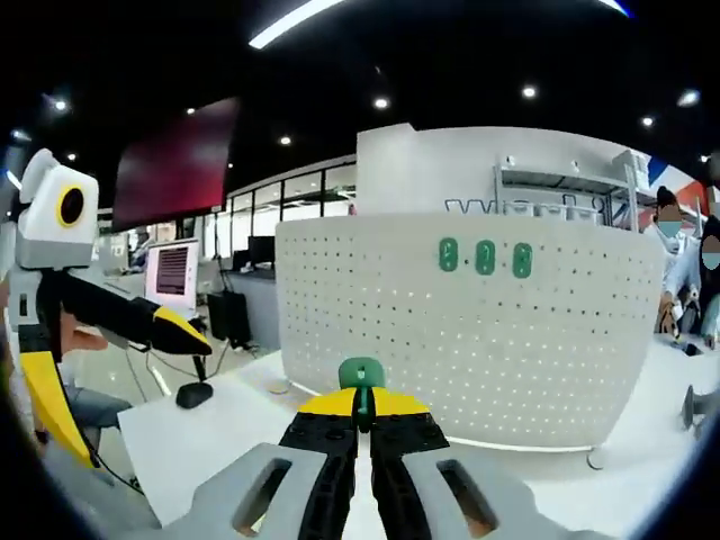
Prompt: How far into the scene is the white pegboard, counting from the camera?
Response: 0.27 meters.

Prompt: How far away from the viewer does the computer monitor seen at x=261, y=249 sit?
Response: 2.79 meters.

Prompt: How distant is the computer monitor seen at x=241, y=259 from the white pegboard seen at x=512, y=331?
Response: 2.96 meters.

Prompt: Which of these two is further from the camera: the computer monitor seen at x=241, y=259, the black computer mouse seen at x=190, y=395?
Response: The computer monitor.

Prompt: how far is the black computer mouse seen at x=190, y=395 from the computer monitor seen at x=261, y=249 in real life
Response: 2.66 meters.

